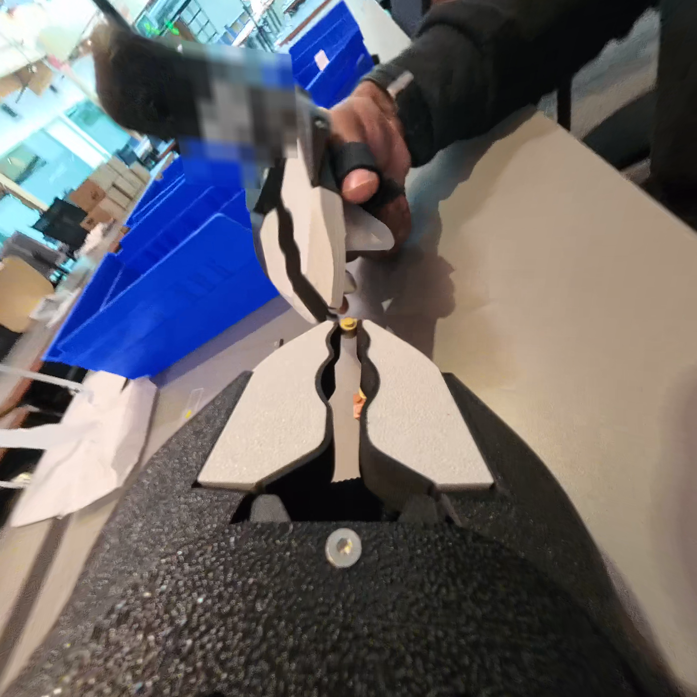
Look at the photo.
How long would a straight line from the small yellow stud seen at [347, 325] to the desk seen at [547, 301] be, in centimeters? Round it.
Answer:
That's roughly 12 cm.
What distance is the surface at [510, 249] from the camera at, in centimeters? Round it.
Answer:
It's 20 cm away.
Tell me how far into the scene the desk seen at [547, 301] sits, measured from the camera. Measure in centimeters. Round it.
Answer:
It's about 17 cm away.
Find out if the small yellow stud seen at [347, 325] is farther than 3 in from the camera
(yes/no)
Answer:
yes
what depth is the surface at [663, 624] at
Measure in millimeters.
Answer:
Maybe 97 mm.
